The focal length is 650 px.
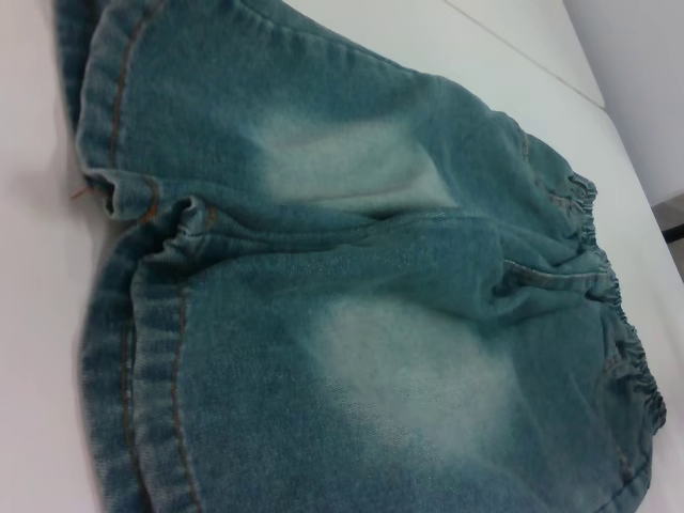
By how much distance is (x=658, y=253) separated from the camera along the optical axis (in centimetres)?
81.8

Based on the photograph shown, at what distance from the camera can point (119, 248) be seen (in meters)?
0.230

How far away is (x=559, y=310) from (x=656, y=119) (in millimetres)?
572

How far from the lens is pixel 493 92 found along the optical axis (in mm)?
601

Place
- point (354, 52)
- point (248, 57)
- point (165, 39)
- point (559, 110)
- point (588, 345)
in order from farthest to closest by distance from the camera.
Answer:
point (559, 110) → point (588, 345) → point (354, 52) → point (248, 57) → point (165, 39)

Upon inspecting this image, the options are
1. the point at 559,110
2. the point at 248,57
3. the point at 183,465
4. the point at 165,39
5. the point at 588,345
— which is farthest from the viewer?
the point at 559,110

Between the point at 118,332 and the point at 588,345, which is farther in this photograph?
the point at 588,345

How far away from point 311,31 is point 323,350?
18.2cm

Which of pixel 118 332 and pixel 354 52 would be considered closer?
pixel 118 332

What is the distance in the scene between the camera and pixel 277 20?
0.336 meters

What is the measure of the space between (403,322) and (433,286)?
0.031m

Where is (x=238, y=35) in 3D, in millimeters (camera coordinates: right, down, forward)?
(-46, -108, 314)

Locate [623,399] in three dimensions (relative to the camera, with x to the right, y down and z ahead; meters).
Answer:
(0.225, 0.108, 0.512)

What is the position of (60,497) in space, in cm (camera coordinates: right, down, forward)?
(-7.9, 6.8, 18.8)

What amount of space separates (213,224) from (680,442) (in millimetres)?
532

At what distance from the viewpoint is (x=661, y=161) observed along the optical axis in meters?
0.912

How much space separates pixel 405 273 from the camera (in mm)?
294

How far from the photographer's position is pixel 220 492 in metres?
0.222

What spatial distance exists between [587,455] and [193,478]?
0.307 m

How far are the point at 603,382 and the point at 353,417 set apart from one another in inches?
11.48

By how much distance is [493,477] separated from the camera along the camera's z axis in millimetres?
334

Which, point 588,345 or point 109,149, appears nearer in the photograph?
point 109,149

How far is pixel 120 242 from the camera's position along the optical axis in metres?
0.231
